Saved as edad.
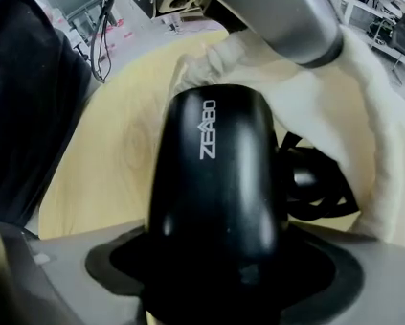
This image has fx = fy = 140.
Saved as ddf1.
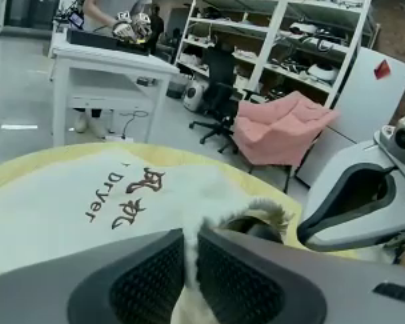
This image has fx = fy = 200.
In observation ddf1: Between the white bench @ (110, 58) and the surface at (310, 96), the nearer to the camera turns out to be the white bench @ (110, 58).
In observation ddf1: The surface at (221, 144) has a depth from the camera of 95.6 inches.
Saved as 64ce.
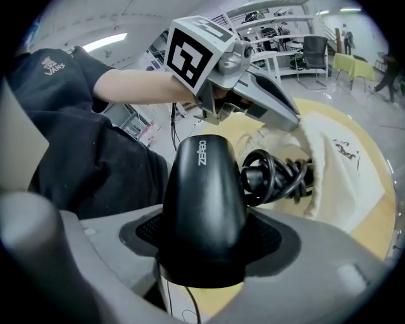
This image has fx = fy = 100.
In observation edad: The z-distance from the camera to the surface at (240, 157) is 3.7 inches.
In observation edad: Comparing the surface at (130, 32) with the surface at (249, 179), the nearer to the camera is the surface at (249, 179).
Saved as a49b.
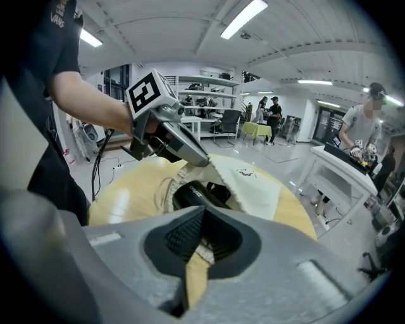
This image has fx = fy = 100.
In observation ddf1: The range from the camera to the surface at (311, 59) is 92.9 inches.
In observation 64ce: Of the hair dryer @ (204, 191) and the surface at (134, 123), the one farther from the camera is the surface at (134, 123).
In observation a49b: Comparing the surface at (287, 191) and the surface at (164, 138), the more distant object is the surface at (287, 191).
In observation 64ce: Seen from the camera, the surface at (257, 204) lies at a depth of 4.1 inches.
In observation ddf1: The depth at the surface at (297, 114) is 76.2 inches.
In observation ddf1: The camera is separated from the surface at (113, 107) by 37.2 inches.
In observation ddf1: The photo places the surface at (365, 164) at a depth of 6.3 inches.
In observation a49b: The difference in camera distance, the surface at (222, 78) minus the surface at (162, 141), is 83.4 inches.
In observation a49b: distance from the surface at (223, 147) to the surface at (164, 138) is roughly 102.6 inches
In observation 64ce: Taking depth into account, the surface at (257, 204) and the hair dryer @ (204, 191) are 2.8 inches apart.
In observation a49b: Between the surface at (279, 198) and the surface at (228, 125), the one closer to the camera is the surface at (279, 198).
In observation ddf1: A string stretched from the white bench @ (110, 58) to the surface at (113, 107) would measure 10.8 inches.
